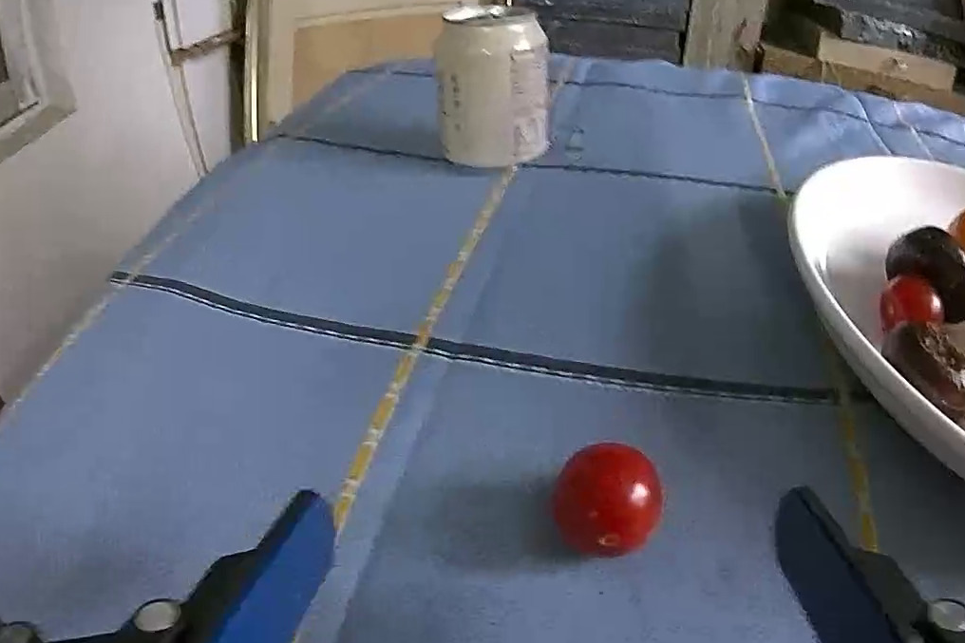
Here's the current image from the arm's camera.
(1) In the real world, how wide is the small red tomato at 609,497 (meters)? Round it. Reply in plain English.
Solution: To grasp the small red tomato at 609,497, the gripper must open about 0.03 meters.
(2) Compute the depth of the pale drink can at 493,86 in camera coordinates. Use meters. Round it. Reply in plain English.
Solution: In this image, the depth of the pale drink can at 493,86 is roughly 0.29 meters.
